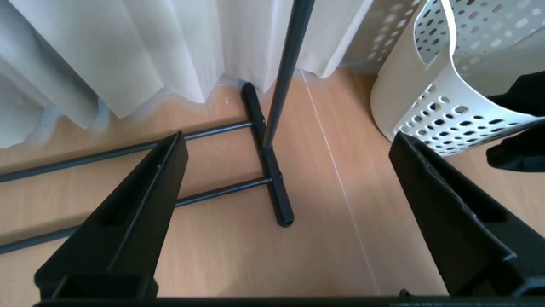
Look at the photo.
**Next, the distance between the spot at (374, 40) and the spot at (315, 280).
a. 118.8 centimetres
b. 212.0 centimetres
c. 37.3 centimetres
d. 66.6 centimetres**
d. 66.6 centimetres

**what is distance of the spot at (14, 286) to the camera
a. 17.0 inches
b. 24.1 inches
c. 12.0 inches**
b. 24.1 inches

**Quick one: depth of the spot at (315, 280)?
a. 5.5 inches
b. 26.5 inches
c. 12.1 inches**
b. 26.5 inches

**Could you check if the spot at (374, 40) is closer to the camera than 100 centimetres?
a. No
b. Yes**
b. Yes

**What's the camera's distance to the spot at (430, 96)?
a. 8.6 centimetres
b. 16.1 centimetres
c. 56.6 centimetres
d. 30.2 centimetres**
c. 56.6 centimetres

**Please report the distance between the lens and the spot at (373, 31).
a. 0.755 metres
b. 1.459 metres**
a. 0.755 metres

